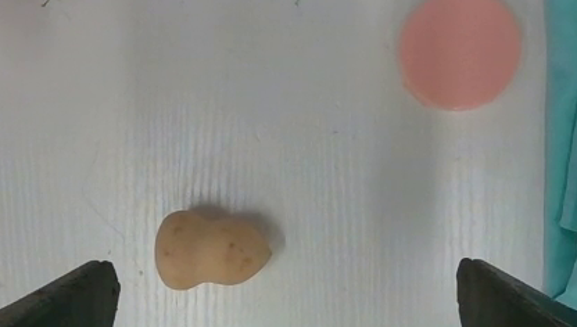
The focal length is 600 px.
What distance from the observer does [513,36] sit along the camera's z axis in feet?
0.89

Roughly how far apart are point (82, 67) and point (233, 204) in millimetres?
108

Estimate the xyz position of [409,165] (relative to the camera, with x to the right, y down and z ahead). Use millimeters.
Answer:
(60, 1, 297)

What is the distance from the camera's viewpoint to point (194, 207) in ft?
1.03

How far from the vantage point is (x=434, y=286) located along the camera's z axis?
297 millimetres

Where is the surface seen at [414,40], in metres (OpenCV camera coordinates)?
(0.058, -0.057, 0.283)

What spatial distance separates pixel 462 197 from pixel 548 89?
0.06 m

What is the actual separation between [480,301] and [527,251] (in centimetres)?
17.6

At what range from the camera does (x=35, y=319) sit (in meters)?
0.10

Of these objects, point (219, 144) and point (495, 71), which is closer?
point (495, 71)

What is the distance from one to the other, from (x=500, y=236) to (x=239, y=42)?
0.529ft

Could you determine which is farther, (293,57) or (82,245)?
(82,245)

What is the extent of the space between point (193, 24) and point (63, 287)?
0.21 metres

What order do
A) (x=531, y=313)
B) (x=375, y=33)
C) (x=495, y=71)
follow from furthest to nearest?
(x=375, y=33)
(x=495, y=71)
(x=531, y=313)

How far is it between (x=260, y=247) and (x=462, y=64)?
0.419 feet

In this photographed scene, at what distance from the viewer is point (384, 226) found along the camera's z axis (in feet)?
0.98

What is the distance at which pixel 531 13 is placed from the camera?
11.22 inches

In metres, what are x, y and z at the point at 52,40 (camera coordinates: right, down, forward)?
(-0.125, -0.064, 0.321)

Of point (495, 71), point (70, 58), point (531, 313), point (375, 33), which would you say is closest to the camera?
point (531, 313)

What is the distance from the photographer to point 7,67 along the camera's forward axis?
32.6cm

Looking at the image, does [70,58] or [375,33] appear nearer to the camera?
[375,33]

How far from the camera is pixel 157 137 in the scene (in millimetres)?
315

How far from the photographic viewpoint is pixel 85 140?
0.32m
